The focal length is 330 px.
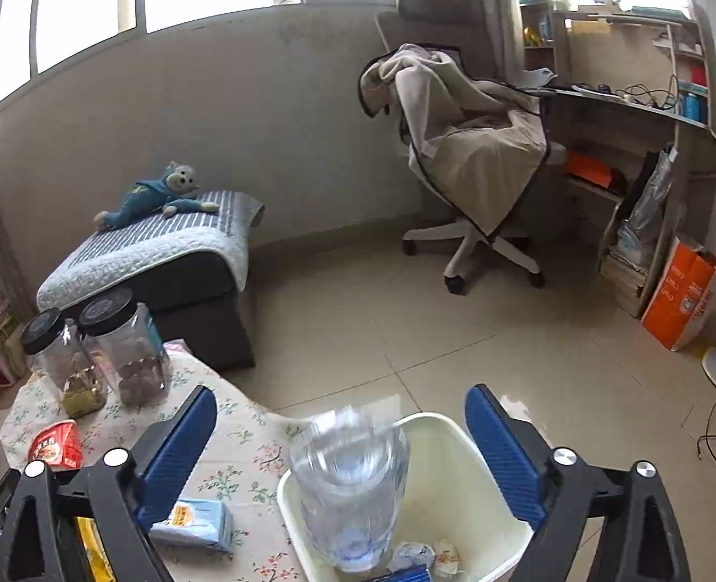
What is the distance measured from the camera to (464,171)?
2.540ft

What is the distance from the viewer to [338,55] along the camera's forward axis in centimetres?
101.3

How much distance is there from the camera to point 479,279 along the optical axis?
3.634 ft

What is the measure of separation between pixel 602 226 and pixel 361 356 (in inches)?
51.13

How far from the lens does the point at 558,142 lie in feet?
3.605

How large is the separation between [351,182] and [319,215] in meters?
0.188

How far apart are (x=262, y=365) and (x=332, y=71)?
3.483 feet

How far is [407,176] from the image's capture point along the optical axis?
1.366 m

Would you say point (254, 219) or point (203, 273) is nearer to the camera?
point (203, 273)

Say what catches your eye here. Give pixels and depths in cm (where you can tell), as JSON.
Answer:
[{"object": "pale blue tissue pack", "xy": [194, 526], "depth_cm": 22.6}, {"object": "crumpled clear plastic bottle", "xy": [351, 491]}, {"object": "white plastic waste bin", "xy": [480, 464]}]

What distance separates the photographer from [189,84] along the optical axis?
34.74 inches

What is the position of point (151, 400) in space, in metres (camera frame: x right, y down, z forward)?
(-0.309, 0.162, 0.403)

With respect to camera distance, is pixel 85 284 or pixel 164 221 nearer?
pixel 85 284

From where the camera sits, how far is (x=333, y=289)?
1123mm

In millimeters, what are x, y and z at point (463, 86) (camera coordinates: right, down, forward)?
(315, -600, 797)

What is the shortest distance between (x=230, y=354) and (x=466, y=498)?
63.3 centimetres

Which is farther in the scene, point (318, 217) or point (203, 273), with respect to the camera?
point (318, 217)

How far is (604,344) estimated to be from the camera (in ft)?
2.521
